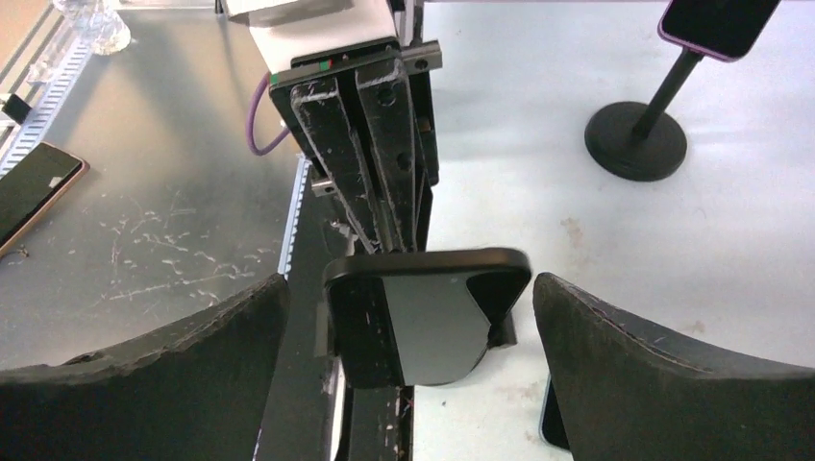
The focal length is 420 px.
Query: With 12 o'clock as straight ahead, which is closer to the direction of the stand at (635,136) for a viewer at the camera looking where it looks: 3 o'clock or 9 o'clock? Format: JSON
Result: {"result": "3 o'clock"}
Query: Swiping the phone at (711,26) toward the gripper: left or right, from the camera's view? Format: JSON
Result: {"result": "left"}
